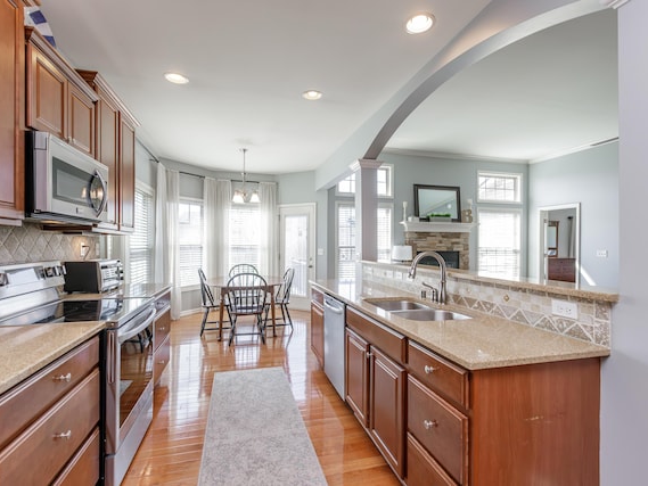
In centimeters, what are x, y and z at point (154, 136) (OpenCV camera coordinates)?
(-216, -137, 434)

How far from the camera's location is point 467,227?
6.20 meters

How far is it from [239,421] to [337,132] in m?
3.28

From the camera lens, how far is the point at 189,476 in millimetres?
1903

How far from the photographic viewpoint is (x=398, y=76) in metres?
2.75

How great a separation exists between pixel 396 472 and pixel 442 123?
13.5 ft

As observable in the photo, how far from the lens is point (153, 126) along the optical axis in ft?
13.2

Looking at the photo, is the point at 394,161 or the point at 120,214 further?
the point at 394,161

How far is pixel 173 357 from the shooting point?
376 centimetres

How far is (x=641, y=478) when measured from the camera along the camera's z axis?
1.25m

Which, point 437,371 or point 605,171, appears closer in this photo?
point 437,371

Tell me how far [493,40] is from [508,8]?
0.16 meters

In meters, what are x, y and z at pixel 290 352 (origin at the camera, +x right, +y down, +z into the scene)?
(-0.39, 1.28, 3.99)

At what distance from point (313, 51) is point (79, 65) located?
5.88 feet

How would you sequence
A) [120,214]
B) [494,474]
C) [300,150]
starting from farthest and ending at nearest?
1. [300,150]
2. [120,214]
3. [494,474]

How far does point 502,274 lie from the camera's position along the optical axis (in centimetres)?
230

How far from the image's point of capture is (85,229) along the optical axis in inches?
97.3

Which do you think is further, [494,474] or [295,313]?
[295,313]

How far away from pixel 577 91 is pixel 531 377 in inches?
145

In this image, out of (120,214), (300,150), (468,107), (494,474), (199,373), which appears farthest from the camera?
(300,150)

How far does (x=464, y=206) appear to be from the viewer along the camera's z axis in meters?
6.36

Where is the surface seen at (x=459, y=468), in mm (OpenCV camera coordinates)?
(504, 837, 1257)

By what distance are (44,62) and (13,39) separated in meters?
0.21
